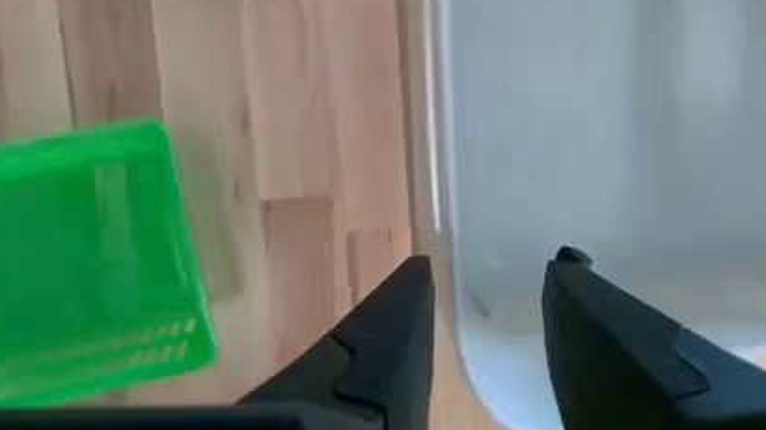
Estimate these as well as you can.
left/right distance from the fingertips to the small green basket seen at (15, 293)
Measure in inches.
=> It comes to 9 in left.
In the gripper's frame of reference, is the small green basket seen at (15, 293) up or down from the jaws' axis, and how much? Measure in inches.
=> The up/down move of the end effector in its own frame that lines it up with the small green basket seen at (15, 293) is 4 in down.
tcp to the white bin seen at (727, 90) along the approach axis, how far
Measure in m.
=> Around 0.11 m forward.
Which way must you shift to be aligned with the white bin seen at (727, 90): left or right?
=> Right.
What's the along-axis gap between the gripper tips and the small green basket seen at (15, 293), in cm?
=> The small green basket seen at (15, 293) is 17 cm ahead.
